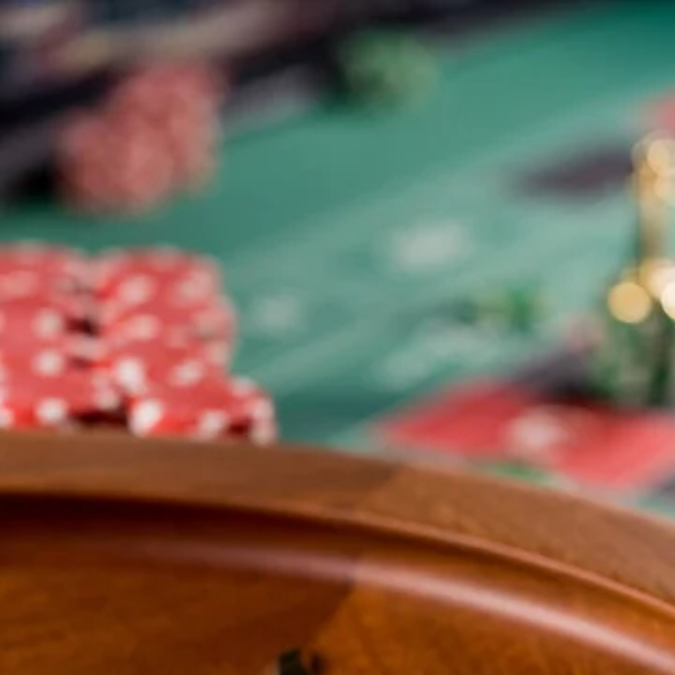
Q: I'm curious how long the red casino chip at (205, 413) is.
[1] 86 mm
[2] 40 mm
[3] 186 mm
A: [2]
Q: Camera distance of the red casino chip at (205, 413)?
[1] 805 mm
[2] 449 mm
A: [1]
